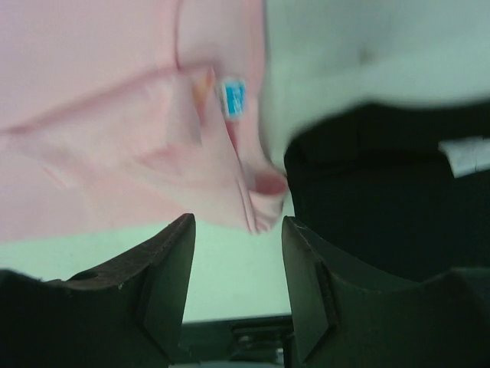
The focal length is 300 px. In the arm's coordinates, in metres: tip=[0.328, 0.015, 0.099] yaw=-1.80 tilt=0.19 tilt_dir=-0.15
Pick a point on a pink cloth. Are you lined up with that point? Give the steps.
Pink cloth: at (115, 139)
Where the gripper would land: (240, 126)
Offset right in the picture ≈ -0.097 m
Offset up in the picture ≈ -0.012 m
Picture right, in the arm's axes = (cos(yaw), sin(yaw)) = (cos(-1.80), sin(-1.80)) = (-0.227, -0.974)
Picture up, in the arm's axes = (-sin(yaw), cos(yaw)) = (0.974, -0.227)
Move = offset right × picture right + offset up × picture up = -0.097 × (-0.227, -0.974) + (-0.012) × (0.974, -0.227) = (0.010, 0.097) m
Goal = tip + move = (0.328, 0.015) + (0.010, 0.097) = (0.338, 0.112) m
Length of the move = √(0.010² + 0.097²) = 0.098 m
Lined up (within 0.02 m)? 0.098 ≥ 0.02, so no
